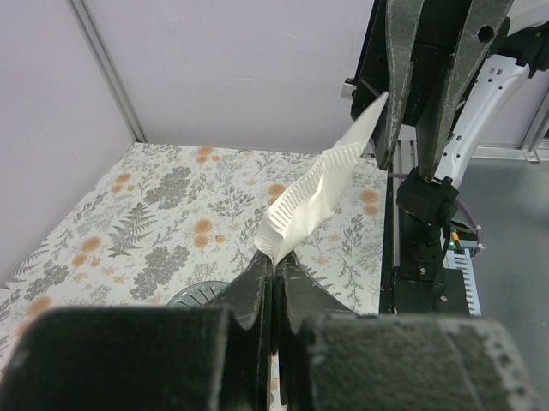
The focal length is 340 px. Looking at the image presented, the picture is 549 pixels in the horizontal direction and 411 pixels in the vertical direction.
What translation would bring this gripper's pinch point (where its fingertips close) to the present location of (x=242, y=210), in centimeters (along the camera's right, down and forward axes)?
(-7.9, -1.2, 57.9)

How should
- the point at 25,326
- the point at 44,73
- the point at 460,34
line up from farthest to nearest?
the point at 44,73
the point at 25,326
the point at 460,34

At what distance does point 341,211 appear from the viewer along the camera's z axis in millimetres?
694

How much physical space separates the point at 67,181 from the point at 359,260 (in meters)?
0.687

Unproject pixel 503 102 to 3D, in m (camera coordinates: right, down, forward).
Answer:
(0.322, -0.150, 0.479)

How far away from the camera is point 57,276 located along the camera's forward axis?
2.143ft

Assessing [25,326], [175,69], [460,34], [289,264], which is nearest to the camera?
[289,264]

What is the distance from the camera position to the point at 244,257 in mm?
637

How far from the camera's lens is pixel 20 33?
653 mm

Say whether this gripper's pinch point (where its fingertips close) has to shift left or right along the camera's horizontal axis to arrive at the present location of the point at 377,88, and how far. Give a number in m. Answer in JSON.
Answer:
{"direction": "right", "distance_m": 0.062}

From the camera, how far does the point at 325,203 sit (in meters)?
0.121

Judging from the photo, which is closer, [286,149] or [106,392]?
[106,392]

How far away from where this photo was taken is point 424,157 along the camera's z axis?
174 millimetres

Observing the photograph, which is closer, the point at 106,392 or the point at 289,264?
the point at 106,392

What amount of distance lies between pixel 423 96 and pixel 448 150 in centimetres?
33.1

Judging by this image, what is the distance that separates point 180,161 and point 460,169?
2.151ft

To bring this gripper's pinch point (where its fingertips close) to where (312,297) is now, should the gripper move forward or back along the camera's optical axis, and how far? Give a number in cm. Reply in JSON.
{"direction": "back", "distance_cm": 6.4}

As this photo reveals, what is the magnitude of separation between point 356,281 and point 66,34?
2.685ft

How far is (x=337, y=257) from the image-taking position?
615mm

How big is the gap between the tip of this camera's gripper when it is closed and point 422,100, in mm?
141

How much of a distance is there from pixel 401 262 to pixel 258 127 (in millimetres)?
516

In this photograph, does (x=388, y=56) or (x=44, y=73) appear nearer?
(x=388, y=56)

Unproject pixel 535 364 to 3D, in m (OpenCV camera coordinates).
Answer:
(0.348, 0.215, 0.453)

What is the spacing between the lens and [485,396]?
0.095 feet

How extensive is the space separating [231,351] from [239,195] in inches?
28.59

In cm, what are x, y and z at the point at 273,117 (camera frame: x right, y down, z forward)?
(-1.7, -22.9, 86.6)

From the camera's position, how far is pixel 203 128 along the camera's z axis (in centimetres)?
93.8
